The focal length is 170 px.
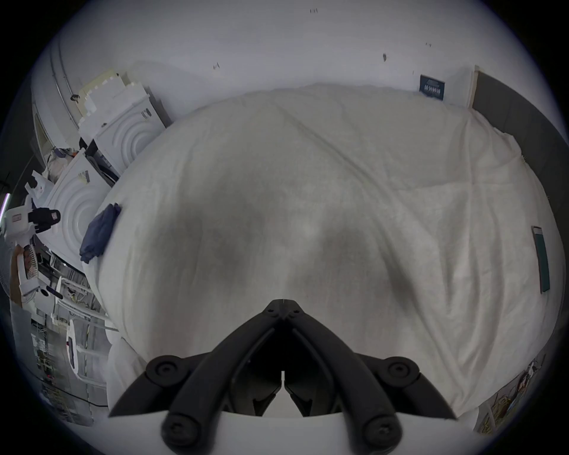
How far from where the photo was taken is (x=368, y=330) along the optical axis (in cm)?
13.3

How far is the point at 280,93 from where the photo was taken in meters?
0.613

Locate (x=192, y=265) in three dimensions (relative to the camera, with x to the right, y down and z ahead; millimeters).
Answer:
(-133, 54, 215)

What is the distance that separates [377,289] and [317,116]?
0.424 metres

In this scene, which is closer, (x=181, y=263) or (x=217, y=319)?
(x=217, y=319)

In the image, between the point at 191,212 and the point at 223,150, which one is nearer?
the point at 191,212

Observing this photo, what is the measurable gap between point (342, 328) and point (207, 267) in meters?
0.181

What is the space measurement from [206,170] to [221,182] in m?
0.081

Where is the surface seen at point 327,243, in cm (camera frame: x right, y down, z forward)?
(5.0, 1.8, 19.2)

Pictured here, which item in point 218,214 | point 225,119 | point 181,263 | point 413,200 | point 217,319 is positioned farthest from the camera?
point 225,119

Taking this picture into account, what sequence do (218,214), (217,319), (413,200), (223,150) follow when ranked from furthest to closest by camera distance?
1. (223,150)
2. (218,214)
3. (413,200)
4. (217,319)

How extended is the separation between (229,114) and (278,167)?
1.621 feet

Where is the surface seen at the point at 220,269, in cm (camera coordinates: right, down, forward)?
(-8.2, 5.4, 20.3)

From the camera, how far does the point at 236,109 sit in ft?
1.936

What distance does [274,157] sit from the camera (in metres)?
0.300

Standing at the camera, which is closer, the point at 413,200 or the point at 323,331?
the point at 323,331

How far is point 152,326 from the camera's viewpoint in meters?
0.171

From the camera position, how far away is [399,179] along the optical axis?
21.5 cm

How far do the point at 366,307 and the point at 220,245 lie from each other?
0.196 m

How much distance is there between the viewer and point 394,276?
15.3 centimetres

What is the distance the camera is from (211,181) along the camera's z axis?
1.007ft

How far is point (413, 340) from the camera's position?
11.3 cm

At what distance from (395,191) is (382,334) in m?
0.187
